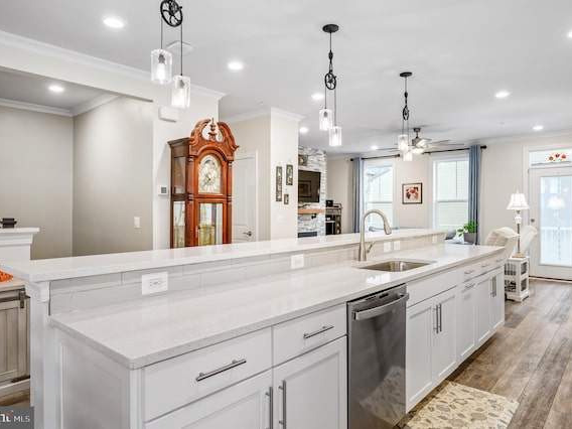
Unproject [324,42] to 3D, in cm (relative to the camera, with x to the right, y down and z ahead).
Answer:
(32, -142, 320)

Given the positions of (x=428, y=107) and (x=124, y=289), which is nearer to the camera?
(x=124, y=289)

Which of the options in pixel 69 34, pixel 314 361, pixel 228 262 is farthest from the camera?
pixel 69 34

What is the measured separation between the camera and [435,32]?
3.03 meters

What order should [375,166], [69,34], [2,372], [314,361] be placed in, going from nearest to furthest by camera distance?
1. [314,361]
2. [2,372]
3. [69,34]
4. [375,166]

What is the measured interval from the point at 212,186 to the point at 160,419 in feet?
10.3

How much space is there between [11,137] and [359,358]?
18.1 feet

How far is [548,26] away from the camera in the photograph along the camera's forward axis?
2.90 metres

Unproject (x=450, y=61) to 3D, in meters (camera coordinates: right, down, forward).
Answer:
(1.55, -1.44, 3.64)

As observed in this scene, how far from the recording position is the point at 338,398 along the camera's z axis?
5.65ft

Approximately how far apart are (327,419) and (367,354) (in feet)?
1.17

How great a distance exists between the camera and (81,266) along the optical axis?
1523 millimetres

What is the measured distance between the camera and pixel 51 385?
1.41 metres

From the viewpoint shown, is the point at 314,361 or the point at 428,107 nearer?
the point at 314,361

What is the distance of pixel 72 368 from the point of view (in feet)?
4.37

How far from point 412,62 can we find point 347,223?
20.7 feet

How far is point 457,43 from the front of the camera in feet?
10.6

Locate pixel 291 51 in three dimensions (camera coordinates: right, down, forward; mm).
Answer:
(49, -1425, 3395)

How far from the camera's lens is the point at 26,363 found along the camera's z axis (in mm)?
2671

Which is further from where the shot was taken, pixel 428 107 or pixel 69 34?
pixel 428 107

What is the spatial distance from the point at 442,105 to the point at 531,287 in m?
3.40

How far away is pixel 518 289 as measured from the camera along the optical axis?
5.26 m

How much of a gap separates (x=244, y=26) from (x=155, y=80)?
1.36m
